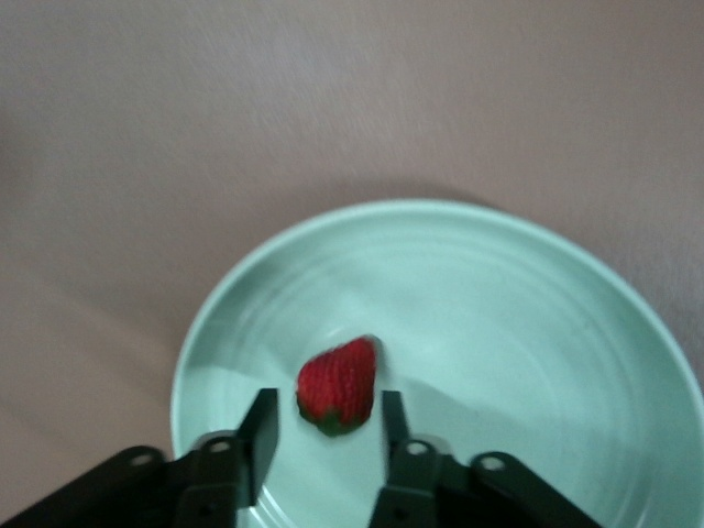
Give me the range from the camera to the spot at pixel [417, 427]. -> about 18.0 cm
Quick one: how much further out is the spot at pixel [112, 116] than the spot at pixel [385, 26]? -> about 2.7 cm
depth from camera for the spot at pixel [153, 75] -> about 17.7 cm
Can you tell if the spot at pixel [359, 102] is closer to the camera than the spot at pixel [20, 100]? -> yes
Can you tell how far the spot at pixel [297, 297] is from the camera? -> about 17.3 cm
